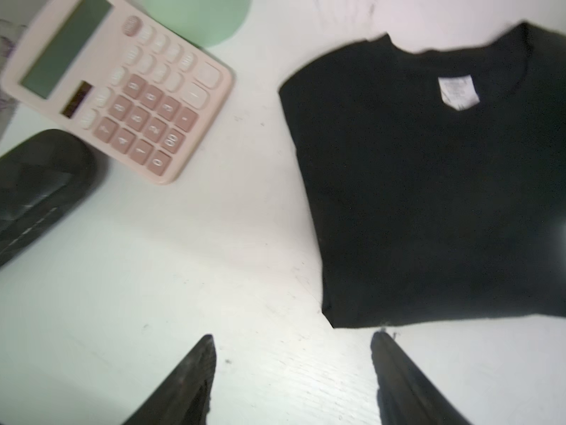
Camera-to-point at (537, 302) range? No need to be exact. Tell me briefly.
7 in.
Let me know the depth of the point at (465, 345). No need to be exact. Tell me briefly.
Looks like 8 in.
I'd like the distance from the camera to the point at (122, 379). No need to be exact. Tell me briefly.
Around 8 in.
please estimate depth for the point at (272, 350)
No need to be exact. Tell me briefly.
8 in or so.
The point at (338, 357) is how far from the point at (122, 379)? No need to be exact. Answer in a sentence.
They're about 7 in apart.
